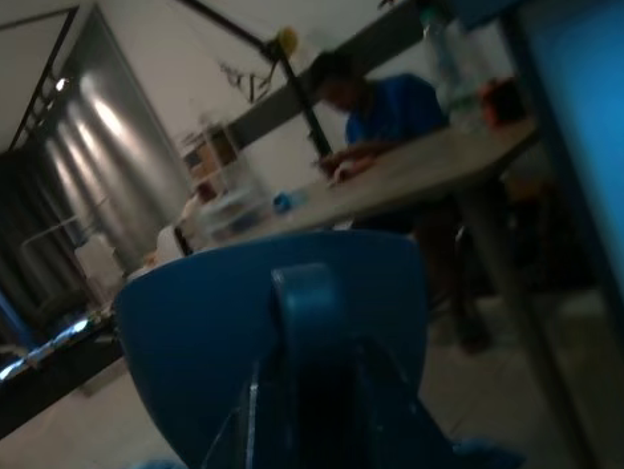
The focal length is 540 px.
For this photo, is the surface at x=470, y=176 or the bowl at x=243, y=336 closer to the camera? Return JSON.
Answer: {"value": "bowl at x=243, y=336"}
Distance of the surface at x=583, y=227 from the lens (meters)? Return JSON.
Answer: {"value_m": 0.526}
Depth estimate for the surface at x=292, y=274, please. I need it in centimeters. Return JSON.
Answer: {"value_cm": 9.1}
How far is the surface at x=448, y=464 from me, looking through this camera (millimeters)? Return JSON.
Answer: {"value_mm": 73}
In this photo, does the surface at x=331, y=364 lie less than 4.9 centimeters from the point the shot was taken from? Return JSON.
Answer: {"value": false}
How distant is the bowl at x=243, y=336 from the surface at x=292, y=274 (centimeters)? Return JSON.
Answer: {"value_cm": 2.3}
